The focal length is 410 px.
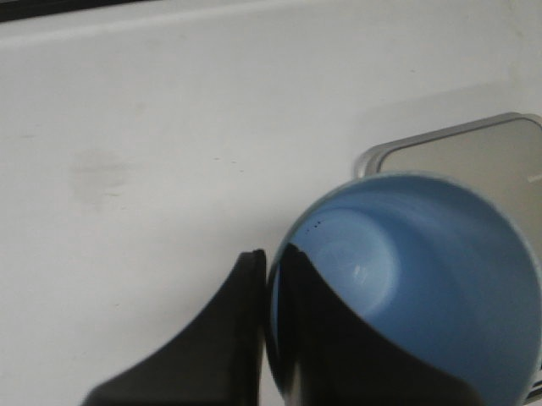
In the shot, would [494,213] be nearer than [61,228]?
Yes

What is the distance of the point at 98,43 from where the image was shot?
0.317 m

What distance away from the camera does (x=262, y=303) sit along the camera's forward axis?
103 mm

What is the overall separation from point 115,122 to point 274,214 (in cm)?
13.6

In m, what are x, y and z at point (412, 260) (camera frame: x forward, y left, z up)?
(0.178, -0.060, -0.032)

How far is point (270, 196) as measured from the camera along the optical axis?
0.314 meters

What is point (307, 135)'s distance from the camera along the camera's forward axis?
32.4 centimetres

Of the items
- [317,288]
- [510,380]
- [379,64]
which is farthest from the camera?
[379,64]

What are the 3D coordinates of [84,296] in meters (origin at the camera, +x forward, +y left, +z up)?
(0.287, 0.128, -0.077)

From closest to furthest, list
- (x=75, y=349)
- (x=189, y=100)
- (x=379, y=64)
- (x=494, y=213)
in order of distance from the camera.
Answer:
(x=494, y=213), (x=75, y=349), (x=189, y=100), (x=379, y=64)

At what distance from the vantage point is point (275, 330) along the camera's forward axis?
0.111 meters

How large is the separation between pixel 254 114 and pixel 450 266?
7.77 inches

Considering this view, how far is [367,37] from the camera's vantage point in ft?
1.127

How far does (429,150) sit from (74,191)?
9.91 inches

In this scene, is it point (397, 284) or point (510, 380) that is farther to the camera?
point (397, 284)

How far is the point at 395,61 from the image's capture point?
0.342 m

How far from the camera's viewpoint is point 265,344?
111mm

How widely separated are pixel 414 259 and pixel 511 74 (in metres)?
0.257

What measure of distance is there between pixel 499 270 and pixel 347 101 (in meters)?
0.204

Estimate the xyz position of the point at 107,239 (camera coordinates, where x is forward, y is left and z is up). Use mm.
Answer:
(295, 116, -39)

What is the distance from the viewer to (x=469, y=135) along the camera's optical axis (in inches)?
11.65

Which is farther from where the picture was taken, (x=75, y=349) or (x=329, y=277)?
(x=75, y=349)

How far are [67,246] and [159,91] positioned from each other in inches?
5.10
